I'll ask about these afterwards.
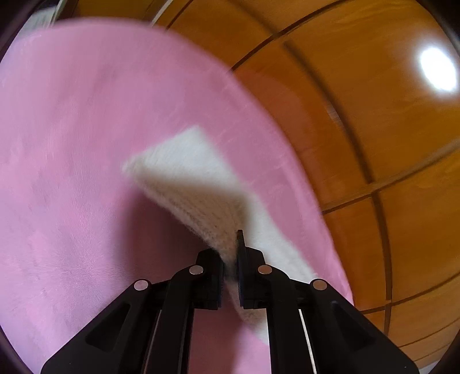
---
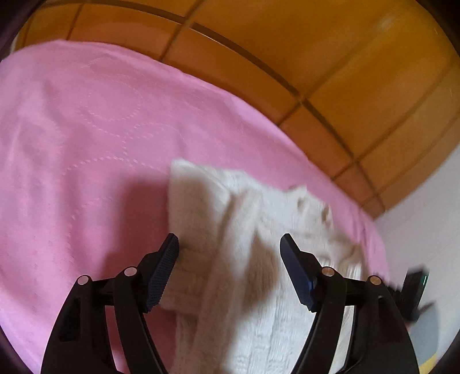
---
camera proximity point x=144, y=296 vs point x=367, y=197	point x=144, y=296
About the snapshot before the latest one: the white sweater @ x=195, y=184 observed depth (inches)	4.8
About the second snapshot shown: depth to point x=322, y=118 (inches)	18.9
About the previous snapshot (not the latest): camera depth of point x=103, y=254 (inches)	2.5
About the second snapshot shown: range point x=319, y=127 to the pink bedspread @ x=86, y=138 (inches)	23.8
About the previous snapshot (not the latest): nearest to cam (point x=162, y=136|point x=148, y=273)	point x=148, y=273
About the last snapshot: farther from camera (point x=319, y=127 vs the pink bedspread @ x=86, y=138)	point x=319, y=127
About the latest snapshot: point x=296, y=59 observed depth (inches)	13.2
